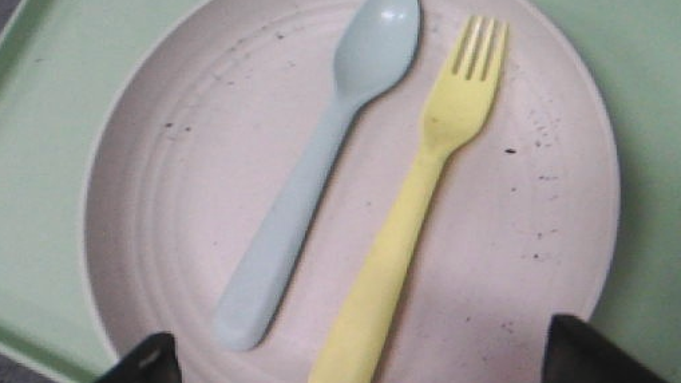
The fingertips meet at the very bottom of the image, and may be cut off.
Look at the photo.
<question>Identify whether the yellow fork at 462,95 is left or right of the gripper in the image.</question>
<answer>right</answer>
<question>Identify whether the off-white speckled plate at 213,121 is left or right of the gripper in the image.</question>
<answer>left</answer>
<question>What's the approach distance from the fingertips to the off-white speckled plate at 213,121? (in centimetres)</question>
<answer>18.3 centimetres</answer>
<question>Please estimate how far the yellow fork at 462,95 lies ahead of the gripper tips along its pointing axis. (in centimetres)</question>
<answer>16.4 centimetres</answer>
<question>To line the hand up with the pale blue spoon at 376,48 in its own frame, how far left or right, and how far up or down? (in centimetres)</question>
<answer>right by 0.4 centimetres; up by 3.0 centimetres</answer>
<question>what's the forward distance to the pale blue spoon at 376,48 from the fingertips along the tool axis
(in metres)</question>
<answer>0.185 metres</answer>
